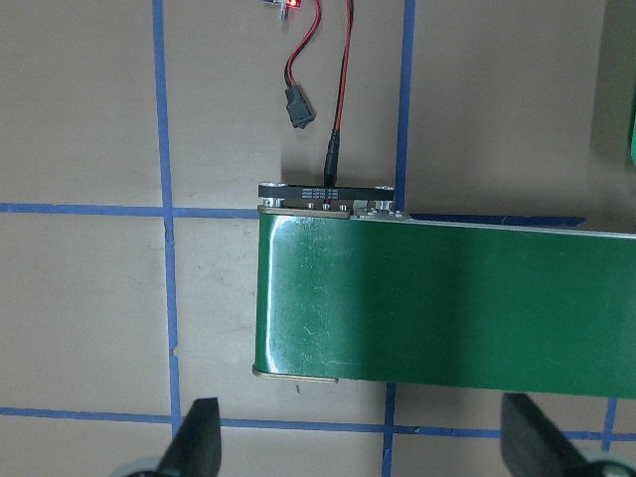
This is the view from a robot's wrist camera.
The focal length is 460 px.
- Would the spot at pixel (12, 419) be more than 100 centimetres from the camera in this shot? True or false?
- false
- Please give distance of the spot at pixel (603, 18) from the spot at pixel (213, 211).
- 41.7 centimetres
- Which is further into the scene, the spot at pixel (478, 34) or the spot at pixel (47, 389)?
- the spot at pixel (47, 389)
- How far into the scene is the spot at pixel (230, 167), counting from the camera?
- 46.6 centimetres
